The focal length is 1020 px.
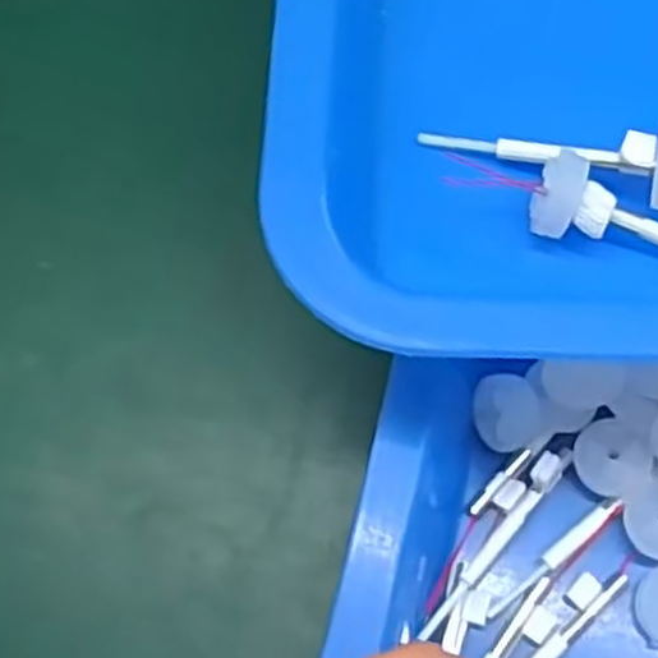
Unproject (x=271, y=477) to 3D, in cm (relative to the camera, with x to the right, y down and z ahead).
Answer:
(-1.5, 4.1, 28.6)

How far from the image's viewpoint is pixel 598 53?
0.265 metres

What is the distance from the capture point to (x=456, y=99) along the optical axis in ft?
0.856

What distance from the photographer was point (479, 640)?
10.14 inches

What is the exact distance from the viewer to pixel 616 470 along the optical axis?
0.263m

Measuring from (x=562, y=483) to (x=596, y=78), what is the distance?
109 millimetres

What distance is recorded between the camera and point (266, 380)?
11.70 inches

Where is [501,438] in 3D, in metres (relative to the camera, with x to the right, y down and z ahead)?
(0.046, 0.030, 0.268)

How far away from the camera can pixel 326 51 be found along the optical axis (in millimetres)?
233

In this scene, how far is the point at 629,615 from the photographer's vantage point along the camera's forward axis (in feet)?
0.843

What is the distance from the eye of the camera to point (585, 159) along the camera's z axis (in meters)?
0.232

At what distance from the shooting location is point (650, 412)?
0.843ft

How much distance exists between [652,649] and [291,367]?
0.413 feet

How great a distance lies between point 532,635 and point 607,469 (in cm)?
4.7

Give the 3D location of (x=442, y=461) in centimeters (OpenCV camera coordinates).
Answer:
(3.1, 3.6, 27.3)

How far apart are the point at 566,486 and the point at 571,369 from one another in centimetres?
3.4
